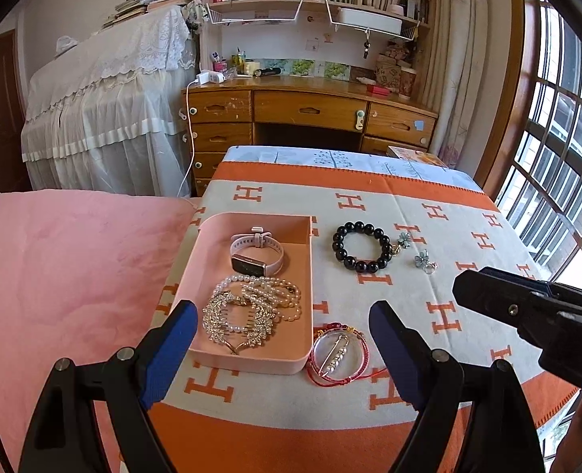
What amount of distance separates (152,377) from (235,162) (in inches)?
19.04

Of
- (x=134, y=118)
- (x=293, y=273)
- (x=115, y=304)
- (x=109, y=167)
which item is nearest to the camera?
(x=293, y=273)

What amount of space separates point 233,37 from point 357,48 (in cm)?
75.2

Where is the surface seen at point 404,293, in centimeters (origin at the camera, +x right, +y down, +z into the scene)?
(14.1, 7.1, 28.0)

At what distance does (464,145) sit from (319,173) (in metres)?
0.918

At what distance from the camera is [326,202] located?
0.407 meters

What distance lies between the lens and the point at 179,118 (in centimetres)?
106.0

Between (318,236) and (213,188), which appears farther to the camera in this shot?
(213,188)

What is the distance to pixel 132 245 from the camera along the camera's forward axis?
481 mm

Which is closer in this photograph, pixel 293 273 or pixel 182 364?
pixel 182 364

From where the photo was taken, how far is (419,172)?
0.532m

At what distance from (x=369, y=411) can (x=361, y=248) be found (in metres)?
0.212

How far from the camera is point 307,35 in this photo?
1111 millimetres

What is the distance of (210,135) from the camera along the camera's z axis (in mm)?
1073

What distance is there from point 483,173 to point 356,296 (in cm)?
95.2

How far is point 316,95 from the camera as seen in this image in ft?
3.007

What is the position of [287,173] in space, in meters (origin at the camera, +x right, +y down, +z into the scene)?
(-0.006, -0.122, 0.471)

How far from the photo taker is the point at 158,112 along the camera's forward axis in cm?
94.4

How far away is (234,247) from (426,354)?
0.862ft

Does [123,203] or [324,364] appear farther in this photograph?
[123,203]

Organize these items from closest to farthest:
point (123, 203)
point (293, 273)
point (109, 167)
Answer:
point (293, 273), point (123, 203), point (109, 167)

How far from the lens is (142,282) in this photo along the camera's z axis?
416 mm

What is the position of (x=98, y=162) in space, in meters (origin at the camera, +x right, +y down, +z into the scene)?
(-1.082, -0.423, 1.039)
